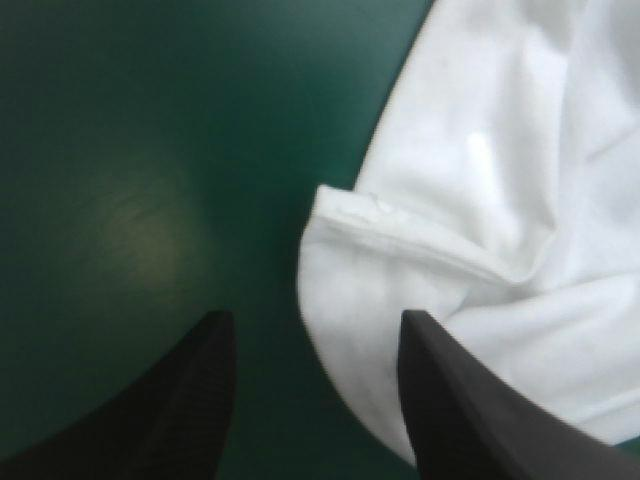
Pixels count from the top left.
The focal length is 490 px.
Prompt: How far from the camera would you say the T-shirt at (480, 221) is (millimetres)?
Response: 149 millimetres

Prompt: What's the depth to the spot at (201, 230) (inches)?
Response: 6.1 inches

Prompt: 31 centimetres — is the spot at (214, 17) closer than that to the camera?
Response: Yep

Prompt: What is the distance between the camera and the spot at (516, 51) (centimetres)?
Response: 13.9 centimetres

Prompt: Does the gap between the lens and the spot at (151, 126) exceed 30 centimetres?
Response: Nope

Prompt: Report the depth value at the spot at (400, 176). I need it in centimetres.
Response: 14.6 centimetres

